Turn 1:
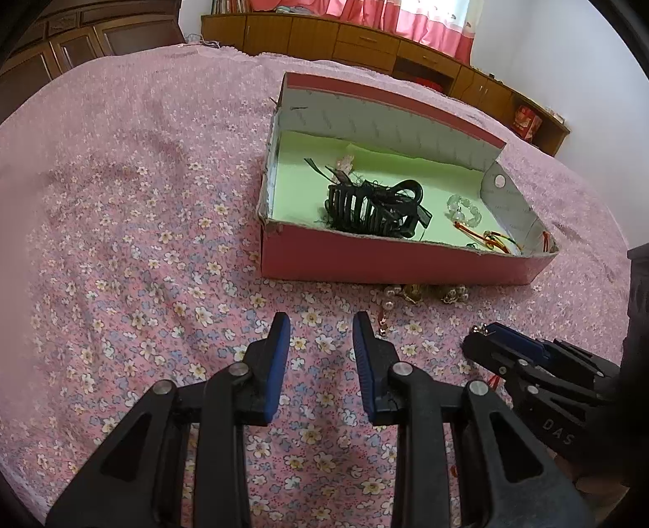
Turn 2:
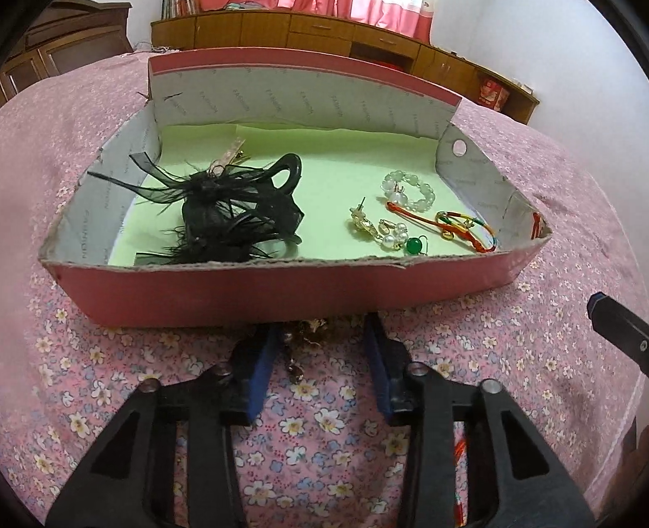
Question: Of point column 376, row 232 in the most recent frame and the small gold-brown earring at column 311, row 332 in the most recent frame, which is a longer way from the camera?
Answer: point column 376, row 232 in the most recent frame

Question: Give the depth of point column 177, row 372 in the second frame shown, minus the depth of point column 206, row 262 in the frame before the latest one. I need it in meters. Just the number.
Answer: -0.062

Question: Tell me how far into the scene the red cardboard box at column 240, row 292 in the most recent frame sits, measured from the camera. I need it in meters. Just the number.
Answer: 0.074

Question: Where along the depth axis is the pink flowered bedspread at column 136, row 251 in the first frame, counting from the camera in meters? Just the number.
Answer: 0.139

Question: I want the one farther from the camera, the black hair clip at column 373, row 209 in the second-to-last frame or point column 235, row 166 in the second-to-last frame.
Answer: point column 235, row 166 in the second-to-last frame

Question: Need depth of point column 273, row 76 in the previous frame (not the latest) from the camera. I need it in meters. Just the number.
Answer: 0.387

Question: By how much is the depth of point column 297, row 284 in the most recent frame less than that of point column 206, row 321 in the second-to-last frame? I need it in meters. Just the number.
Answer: 0.052

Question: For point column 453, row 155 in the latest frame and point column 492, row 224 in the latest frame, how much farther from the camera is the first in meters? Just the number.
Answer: 0.030

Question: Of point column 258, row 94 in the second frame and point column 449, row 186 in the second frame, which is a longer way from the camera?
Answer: point column 449, row 186 in the second frame

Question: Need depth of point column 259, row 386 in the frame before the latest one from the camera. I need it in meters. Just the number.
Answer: 0.074

